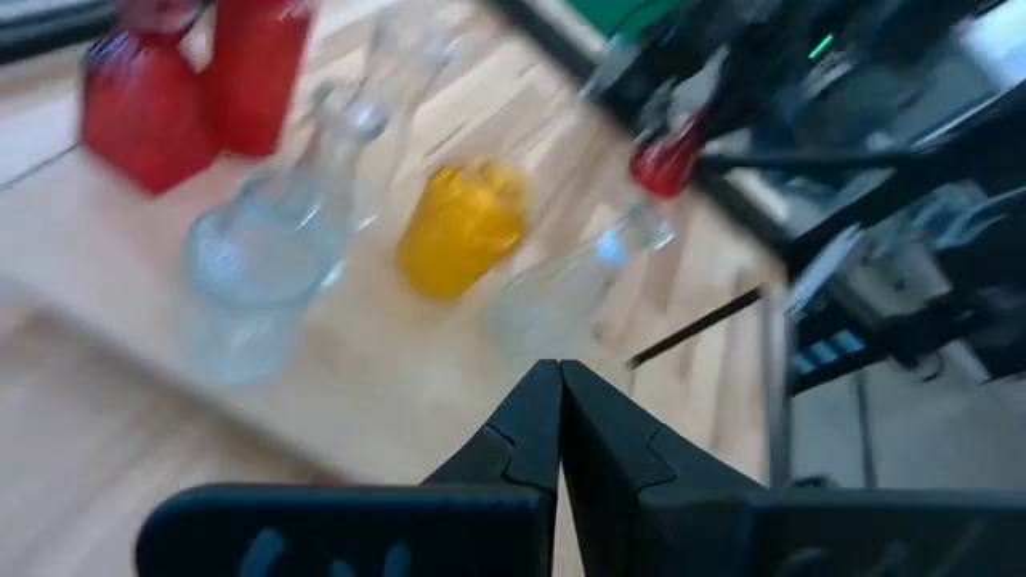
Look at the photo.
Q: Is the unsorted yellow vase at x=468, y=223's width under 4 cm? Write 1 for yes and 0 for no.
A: 0
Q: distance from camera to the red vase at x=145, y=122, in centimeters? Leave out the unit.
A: 27.6
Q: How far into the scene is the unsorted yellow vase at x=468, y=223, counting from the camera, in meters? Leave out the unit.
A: 0.317
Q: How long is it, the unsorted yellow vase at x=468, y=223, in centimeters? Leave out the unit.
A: 10.6
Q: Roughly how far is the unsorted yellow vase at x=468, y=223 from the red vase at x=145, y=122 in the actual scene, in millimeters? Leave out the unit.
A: 182
